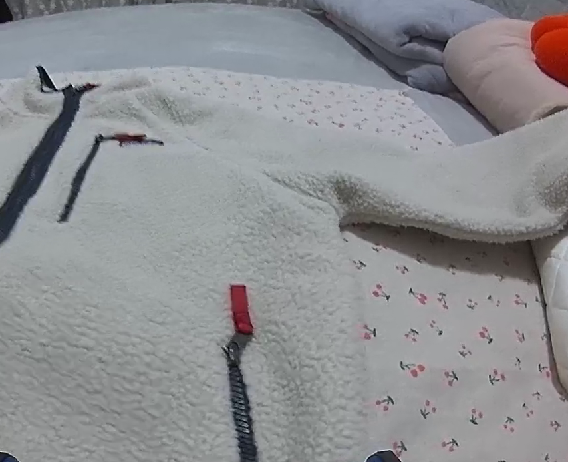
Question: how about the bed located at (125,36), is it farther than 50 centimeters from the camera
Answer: Yes.

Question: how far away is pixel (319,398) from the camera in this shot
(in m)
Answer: It's roughly 0.204 meters from the lens.

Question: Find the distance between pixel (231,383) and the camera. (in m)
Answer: Estimated at 0.203 meters.

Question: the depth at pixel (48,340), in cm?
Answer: Its depth is about 19.2 centimeters.

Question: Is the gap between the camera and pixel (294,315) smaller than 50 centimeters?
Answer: Yes.

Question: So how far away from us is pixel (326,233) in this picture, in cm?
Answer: Looks like 29.9 centimeters.

